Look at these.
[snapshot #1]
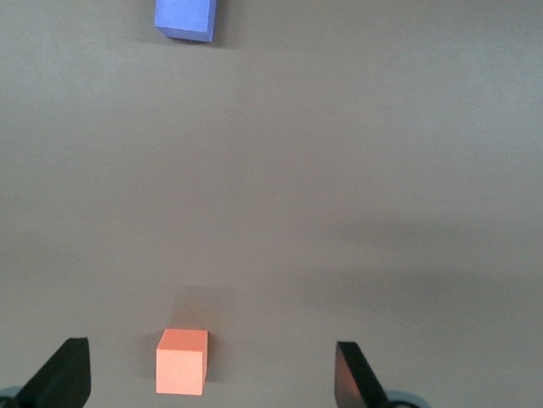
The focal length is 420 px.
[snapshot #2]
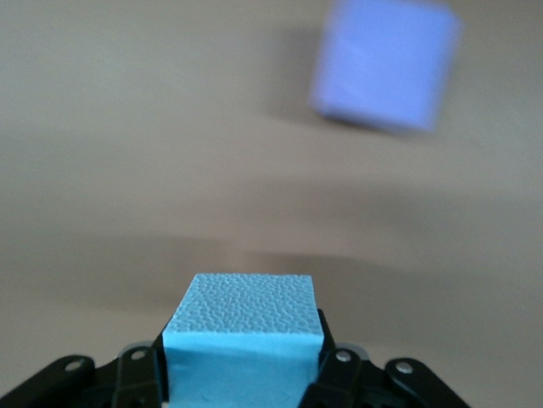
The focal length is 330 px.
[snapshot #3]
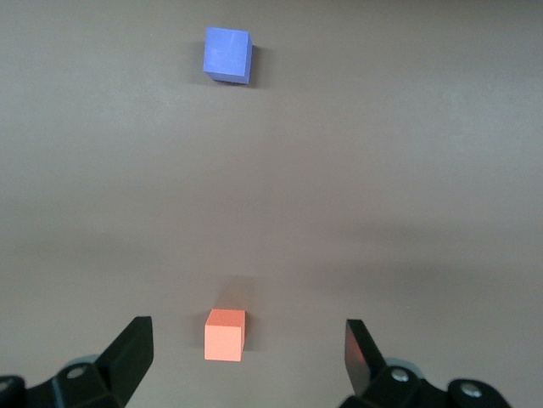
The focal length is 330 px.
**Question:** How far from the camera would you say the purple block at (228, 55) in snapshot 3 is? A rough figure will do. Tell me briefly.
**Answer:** About 45 cm.

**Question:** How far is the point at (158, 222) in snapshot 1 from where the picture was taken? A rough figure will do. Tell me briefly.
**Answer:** Approximately 55 cm.

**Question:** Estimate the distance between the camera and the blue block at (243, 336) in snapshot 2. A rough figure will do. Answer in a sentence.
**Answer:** It's about 12 cm away.

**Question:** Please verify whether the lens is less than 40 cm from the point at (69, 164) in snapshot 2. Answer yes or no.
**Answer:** yes

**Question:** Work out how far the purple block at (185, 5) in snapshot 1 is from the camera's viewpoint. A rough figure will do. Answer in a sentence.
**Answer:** It's about 44 cm away.

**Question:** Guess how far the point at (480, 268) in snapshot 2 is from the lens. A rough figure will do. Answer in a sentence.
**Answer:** I'd say 25 cm.

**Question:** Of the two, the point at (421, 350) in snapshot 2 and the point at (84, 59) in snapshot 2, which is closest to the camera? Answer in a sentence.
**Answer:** The point at (84, 59) in snapshot 2 is in front.

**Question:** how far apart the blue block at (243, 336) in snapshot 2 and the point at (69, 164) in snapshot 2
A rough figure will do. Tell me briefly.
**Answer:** Best guess: 20 cm.

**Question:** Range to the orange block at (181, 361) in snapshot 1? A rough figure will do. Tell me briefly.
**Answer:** 53 cm from the camera.

